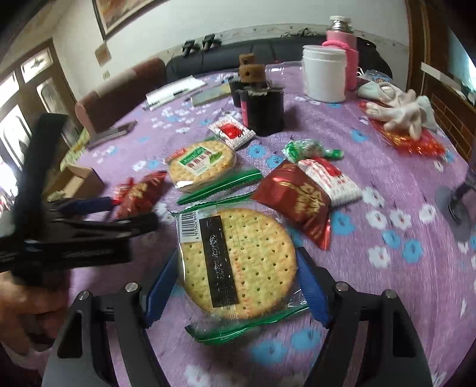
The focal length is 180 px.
[request] From the viewpoint of the camera, is the white jar at x=324, y=65 to the right or left of the black label at x=223, y=294?
[reply] Right
[request] To put the round cracker pack at x=200, y=163 where the white jar at x=324, y=65 is, should it go right or left in the photo?
[reply] Right
[request] Quick one: the black label at x=223, y=294 narrower than 3 cm? (yes/no)
[reply] Yes
[request] in the photo, does the round cracker pack at x=200, y=163 have to go down or up to get to the white jar at x=324, y=65?
[reply] Up
[request] As seen in the frame, should the black label at x=223, y=294 be carried up or down to reach the round cracker pack at x=200, y=163?
[reply] Up
[request] To reach where the round cracker pack at x=200, y=163 sits, must the black label at x=223, y=294 move closer to the camera or farther from the camera?
[reply] Farther
